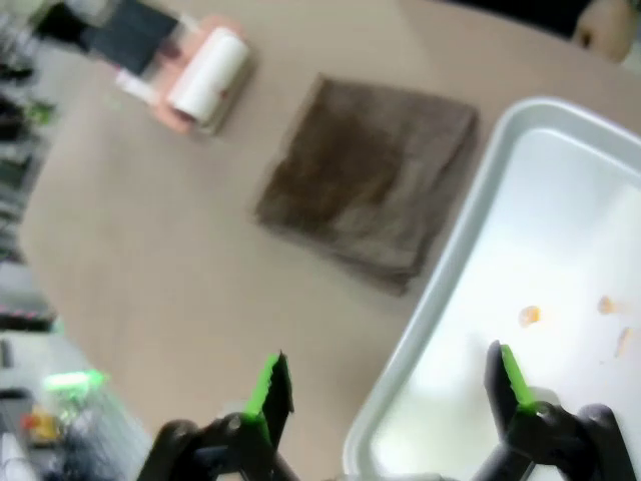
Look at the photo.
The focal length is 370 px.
depth to the cloth @ column 371, row 179 (mm) = 294
the spot at column 436, row 44 depth estimate (mm) = 309
range delta the spot at column 144, row 102 minus the spot at column 113, row 377 (mm) = 64
